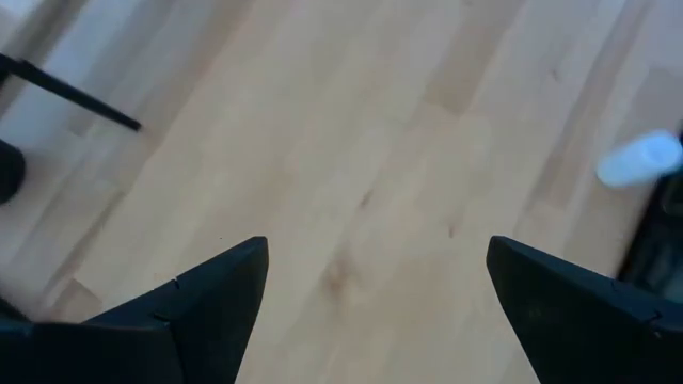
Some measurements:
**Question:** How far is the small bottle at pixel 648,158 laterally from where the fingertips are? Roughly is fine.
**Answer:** right: 232 mm

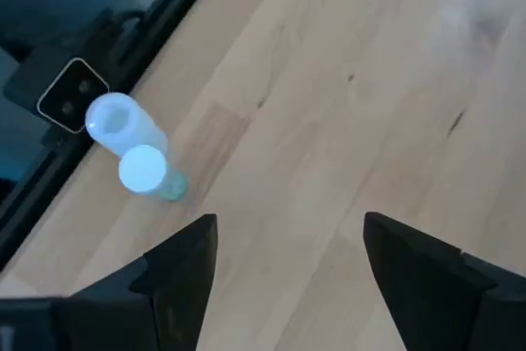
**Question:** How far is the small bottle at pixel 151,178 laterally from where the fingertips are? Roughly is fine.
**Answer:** left: 73 mm

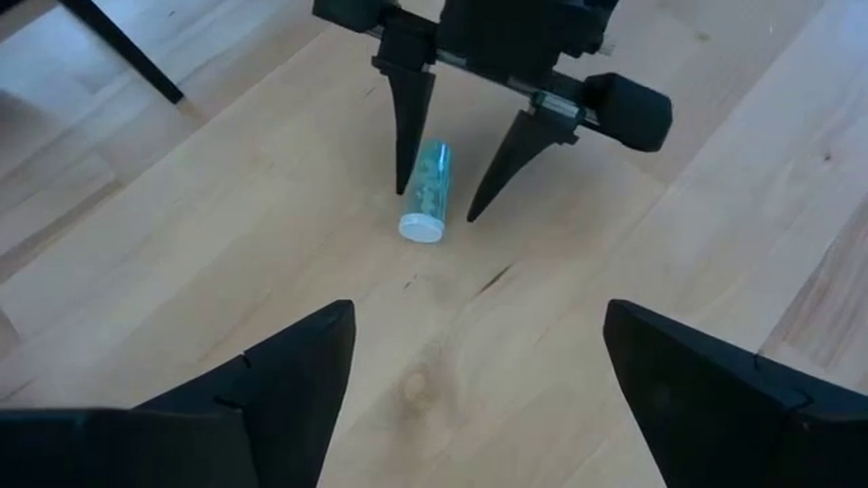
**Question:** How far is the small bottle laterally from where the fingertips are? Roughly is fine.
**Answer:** left: 19 mm

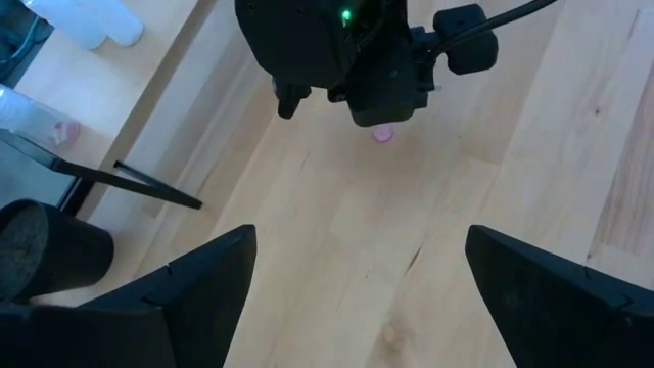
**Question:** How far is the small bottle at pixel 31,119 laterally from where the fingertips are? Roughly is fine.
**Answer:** left: 279 mm

